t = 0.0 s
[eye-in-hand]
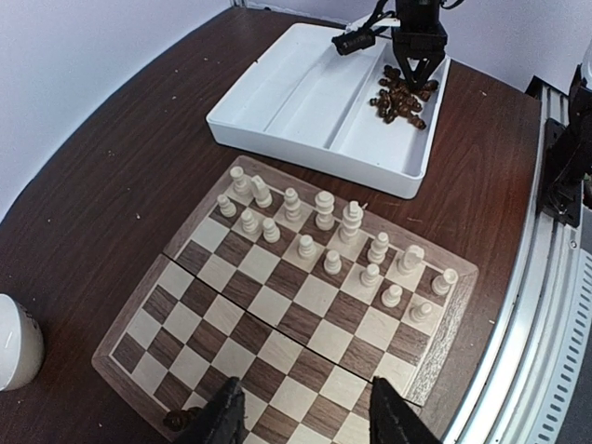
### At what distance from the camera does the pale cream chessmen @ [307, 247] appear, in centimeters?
27.0

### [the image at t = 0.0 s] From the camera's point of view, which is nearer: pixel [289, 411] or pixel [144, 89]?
pixel [289, 411]

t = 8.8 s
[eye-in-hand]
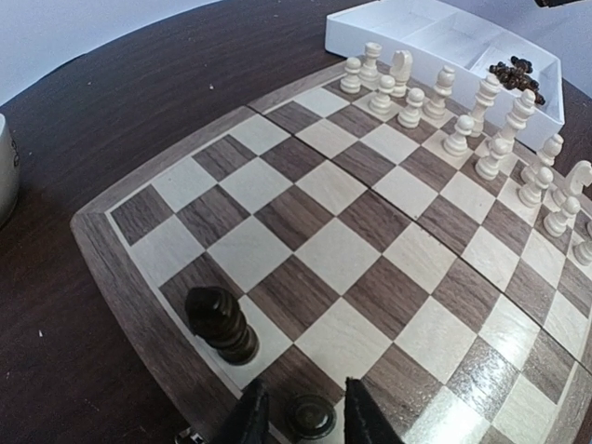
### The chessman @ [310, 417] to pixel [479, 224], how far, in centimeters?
13.4

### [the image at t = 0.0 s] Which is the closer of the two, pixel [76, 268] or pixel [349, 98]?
pixel [76, 268]

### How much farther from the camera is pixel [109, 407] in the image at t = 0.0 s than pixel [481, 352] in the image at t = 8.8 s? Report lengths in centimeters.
13.5

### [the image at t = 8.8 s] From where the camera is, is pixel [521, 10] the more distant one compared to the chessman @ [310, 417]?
Yes.

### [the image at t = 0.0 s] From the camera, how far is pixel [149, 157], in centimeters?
40.6

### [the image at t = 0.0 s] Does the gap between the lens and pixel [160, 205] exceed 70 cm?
No.

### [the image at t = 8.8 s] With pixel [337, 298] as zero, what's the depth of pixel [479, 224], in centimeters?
2.3

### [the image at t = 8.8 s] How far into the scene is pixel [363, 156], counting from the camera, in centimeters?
18.5

